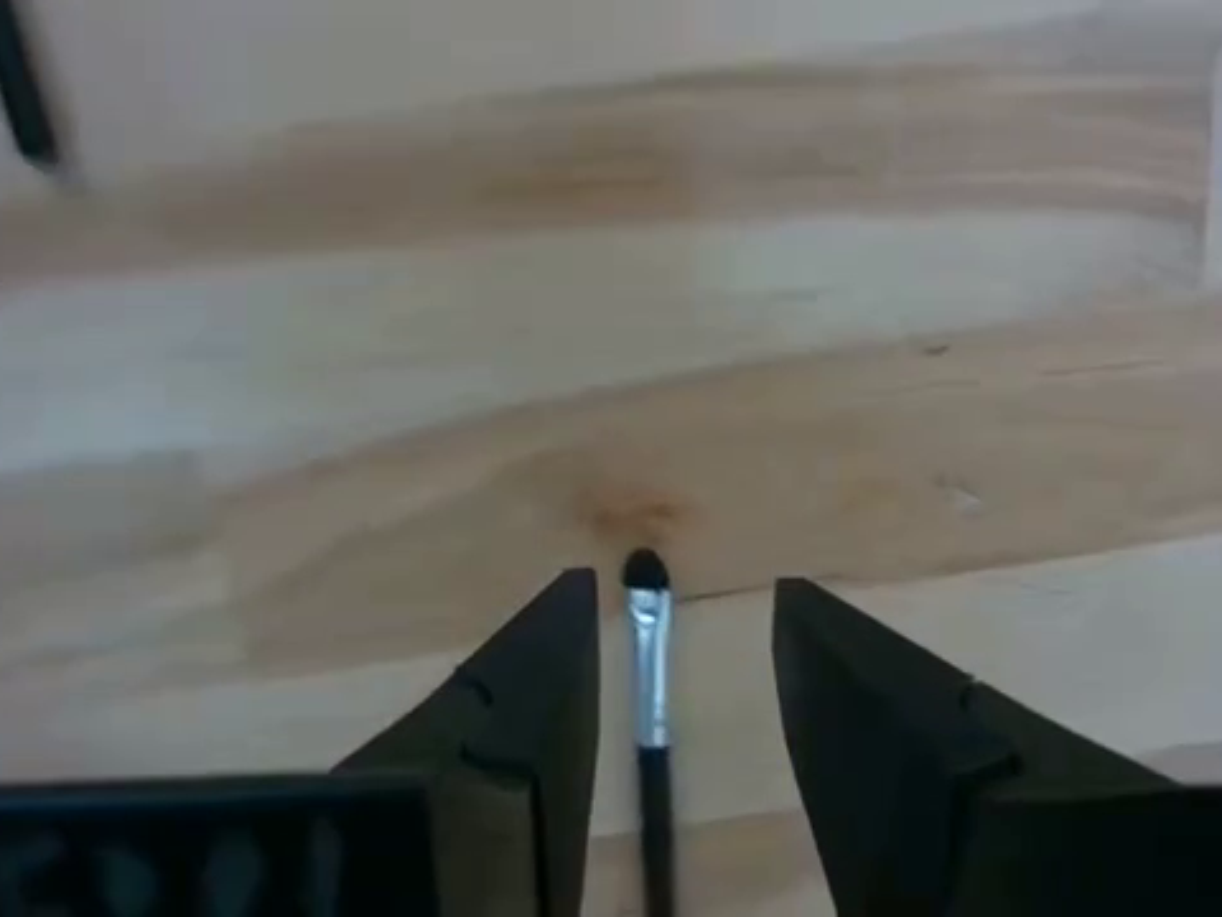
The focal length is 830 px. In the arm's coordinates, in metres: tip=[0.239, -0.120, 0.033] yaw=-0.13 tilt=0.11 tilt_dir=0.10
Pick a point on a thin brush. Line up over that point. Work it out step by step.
Thin brush: at (645, 576)
Spot straight below the gripper: (662, 523)
Error right in the picture ≈ -0.003 m
Error up in the picture ≈ -0.009 m
Picture right, in the arm's axes = (cos(yaw), sin(yaw)) = (cos(-0.13), sin(-0.13)) = (0.992, -0.130)
Picture up, in the arm's axes = (-sin(yaw), cos(yaw)) = (0.130, 0.992)
Move = error right · picture right + error up · picture up = -0.003 · (0.992, -0.130) + (-0.009) · (0.130, 0.992) = (-0.004, -0.009) m
New position = tip + move = (0.239, -0.120) + (-0.004, -0.009) = (0.235, -0.129) m
Length of the move = √((-0.004)² + (-0.009)²) = 0.010 m
Lined up before moving (within 0.02 m)? 0.010 < 0.02, so yes
